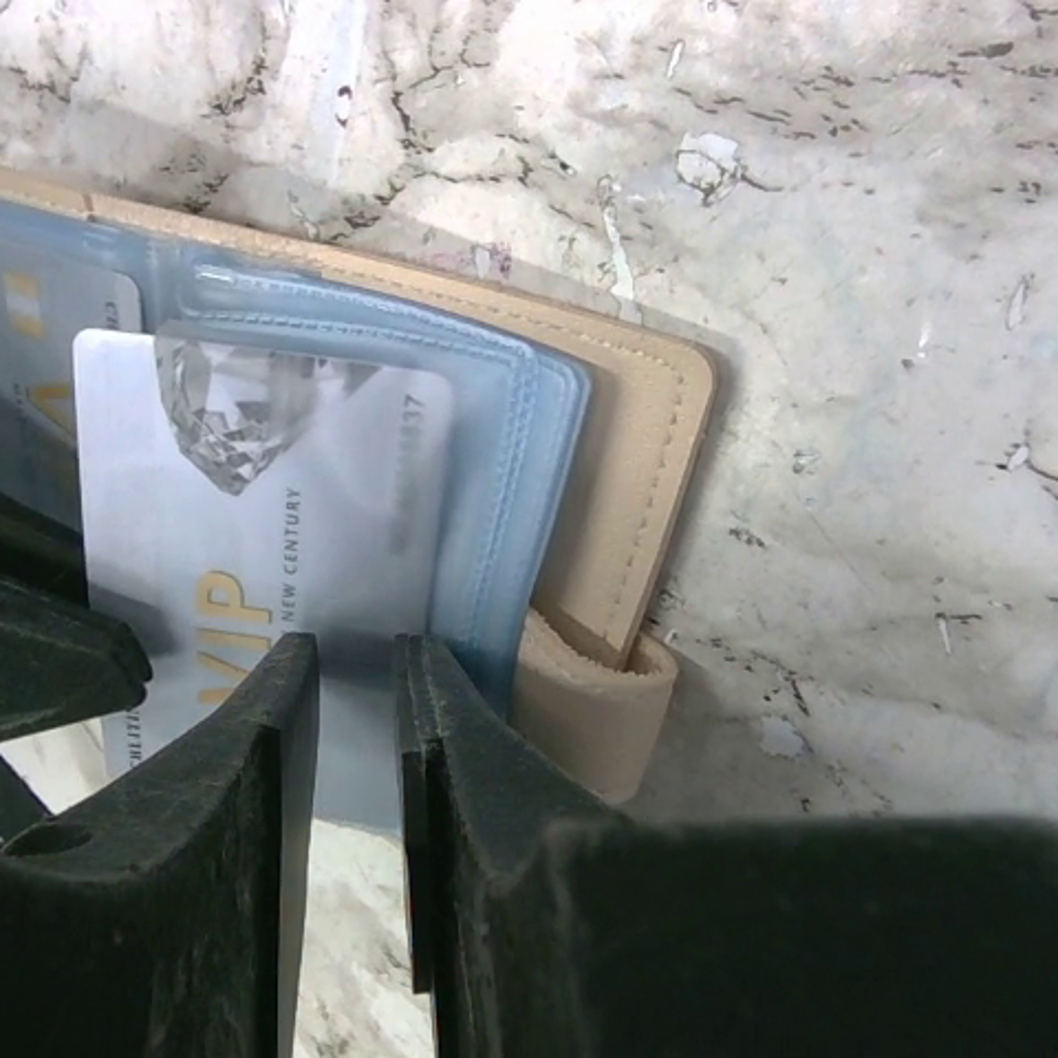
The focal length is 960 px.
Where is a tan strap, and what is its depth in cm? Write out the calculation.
Pixel: (591, 706)
Opposite edges: (515, 682), (659, 730)
Apparent size = √((659 − 515)² + (730 − 682)²) = 152 px
Real size ≈ 2.1 cm
Depth = focal length × real size ÷ apparent size = 960 × 2.1 ÷ 152 = 13.3 cm
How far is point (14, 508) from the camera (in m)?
0.157
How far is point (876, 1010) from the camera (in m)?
0.030
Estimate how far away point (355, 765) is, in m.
0.167
